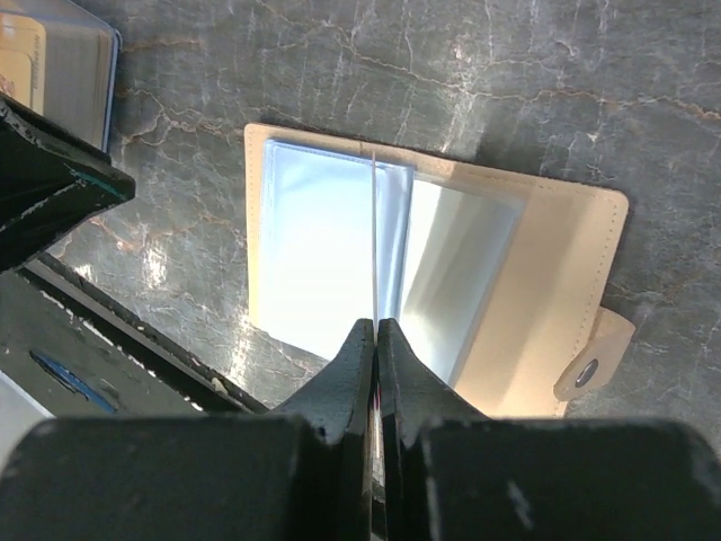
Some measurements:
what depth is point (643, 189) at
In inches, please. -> 6.0 in.
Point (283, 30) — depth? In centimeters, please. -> 20.2 cm.
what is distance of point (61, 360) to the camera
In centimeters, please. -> 38.2 cm.
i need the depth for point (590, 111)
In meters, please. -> 0.153 m.
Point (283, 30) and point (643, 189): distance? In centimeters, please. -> 15.2 cm.
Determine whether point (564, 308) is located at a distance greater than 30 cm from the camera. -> Nope.
